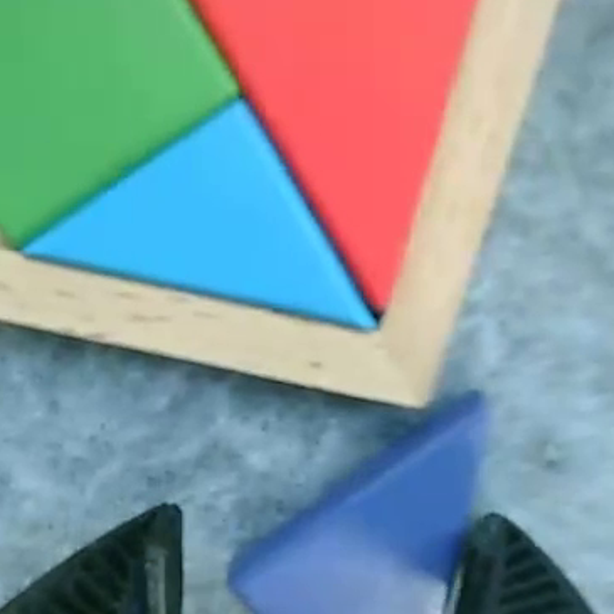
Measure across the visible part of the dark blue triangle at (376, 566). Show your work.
Physical size ≈ 3.0 cm
Edges: (259, 539), (452, 584)
Size in pixels = √((452 - 259)² + (584 - 539)²) = 198 px
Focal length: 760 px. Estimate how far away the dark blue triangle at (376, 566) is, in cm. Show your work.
Depth = focal length × physical size / size in pixels = 760 × 3.0 / 198 = 11.5 cm
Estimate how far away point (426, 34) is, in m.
0.09
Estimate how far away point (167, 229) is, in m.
0.10
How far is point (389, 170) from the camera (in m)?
0.09
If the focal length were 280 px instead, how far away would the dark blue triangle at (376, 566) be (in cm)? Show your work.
Depth = focal length × physical size / size in pixels = 280 × 3.0 / 198 = 4.2 cm
